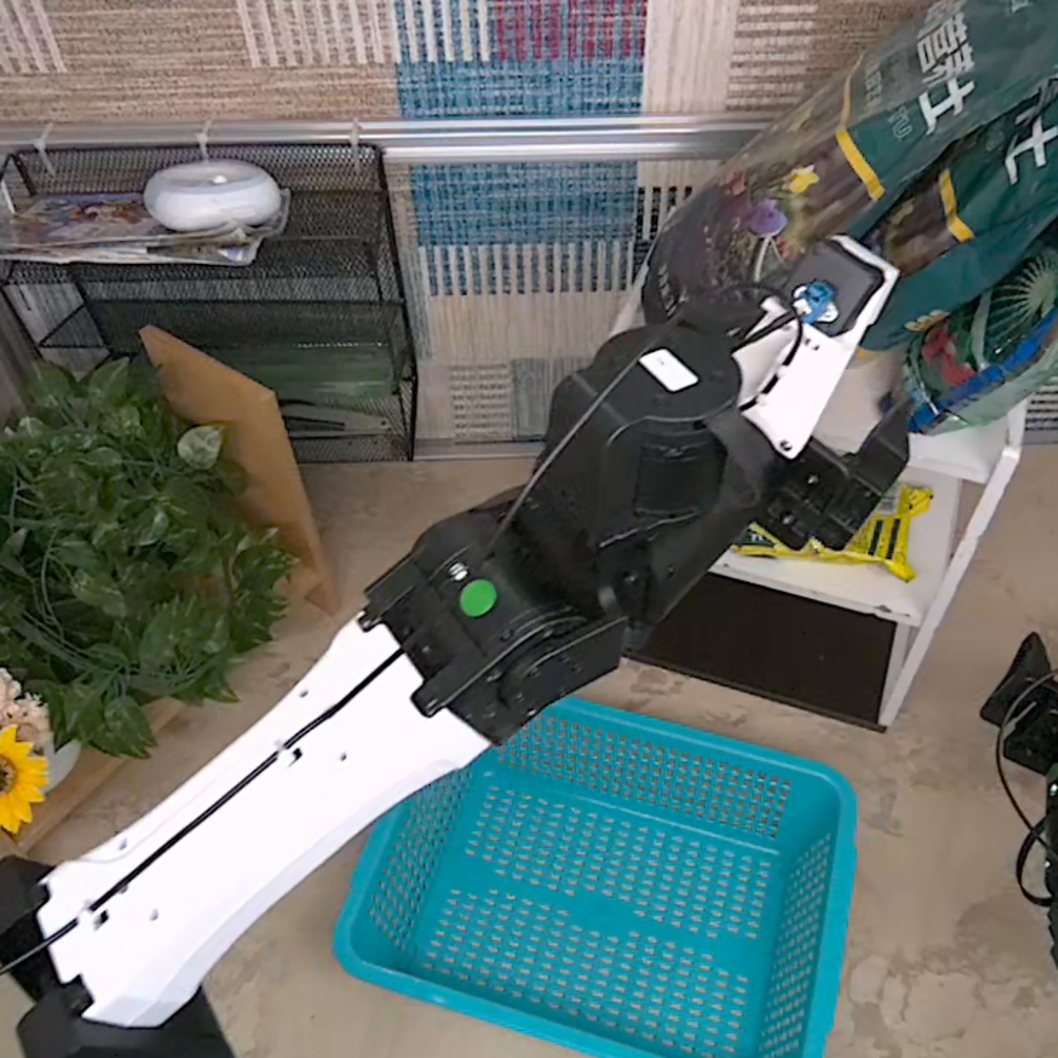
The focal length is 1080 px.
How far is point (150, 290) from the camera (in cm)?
109.1
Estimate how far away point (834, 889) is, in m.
0.803
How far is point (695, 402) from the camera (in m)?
0.393
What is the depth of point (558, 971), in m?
0.867
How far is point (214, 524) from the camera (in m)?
0.901
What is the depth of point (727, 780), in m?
0.894
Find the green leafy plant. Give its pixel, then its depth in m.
(84, 514), 0.838 m
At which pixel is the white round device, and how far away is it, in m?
(208, 194), 0.878 m
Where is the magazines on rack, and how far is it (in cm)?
(100, 226), 92.7 cm
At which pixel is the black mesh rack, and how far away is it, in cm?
(321, 317), 112.9 cm
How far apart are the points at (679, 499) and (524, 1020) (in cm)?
48.0
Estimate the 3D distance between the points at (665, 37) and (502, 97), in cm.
14.7
